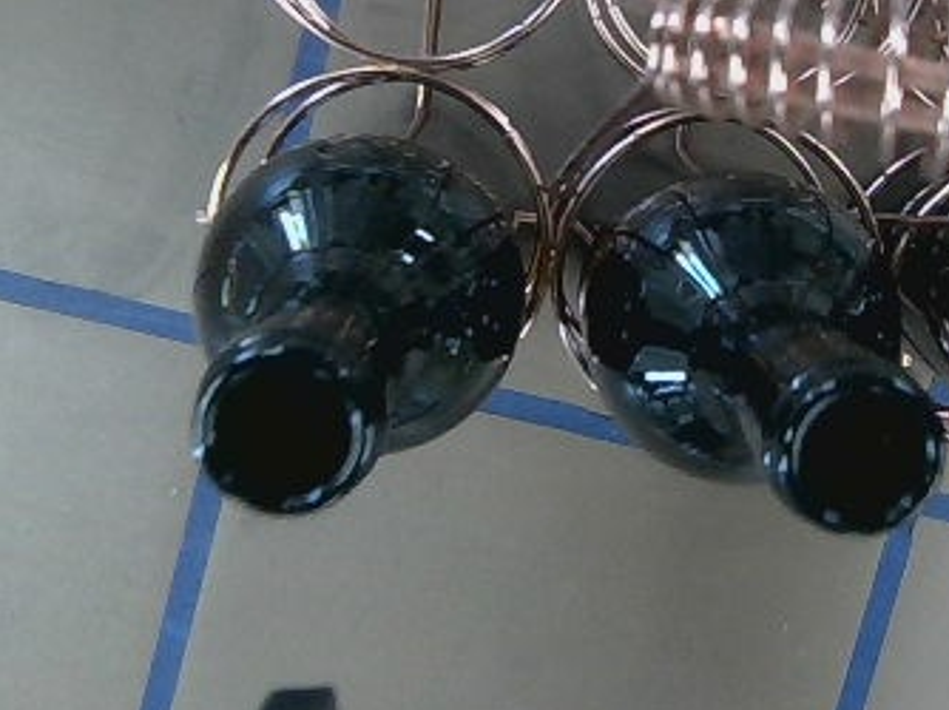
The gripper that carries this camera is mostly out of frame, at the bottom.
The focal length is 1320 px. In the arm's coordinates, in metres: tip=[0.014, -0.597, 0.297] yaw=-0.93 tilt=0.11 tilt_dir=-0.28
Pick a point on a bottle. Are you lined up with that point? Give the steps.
Bottle: pixel (353, 367)
Where the gripper would land: (634, 456)
Gap right in the picture ≈ -0.049 m
Gap up in the picture ≈ 0.036 m
Picture right, in the arm's axes = (cos(yaw), sin(yaw)) = (cos(-0.93), sin(-0.93)) = (0.598, -0.802)
Picture up, in the arm's axes = (-sin(yaw), cos(yaw)) = (0.802, 0.598)
Move = gap right × picture right + gap up × picture up = -0.049 × (0.598, -0.802) + 0.036 × (0.802, 0.598) = (0.000, 0.061) m
Target = tip + move = (0.014, -0.597) + (0.000, 0.061) = (0.014, -0.536) m
Length of the move = √(0.000² + 0.061²) = 0.061 m
Lined up (within 0.02 m)? 0.061 ≥ 0.02, so no
